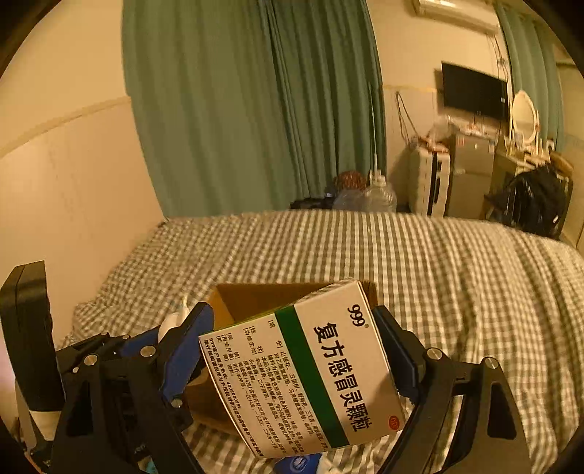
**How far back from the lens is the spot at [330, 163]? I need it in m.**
2.116

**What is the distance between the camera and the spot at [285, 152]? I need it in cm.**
200.1

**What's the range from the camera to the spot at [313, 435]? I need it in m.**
0.065

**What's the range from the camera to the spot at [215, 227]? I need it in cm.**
64.7

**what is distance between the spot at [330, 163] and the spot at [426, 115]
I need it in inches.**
42.2

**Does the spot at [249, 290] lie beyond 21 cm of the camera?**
yes

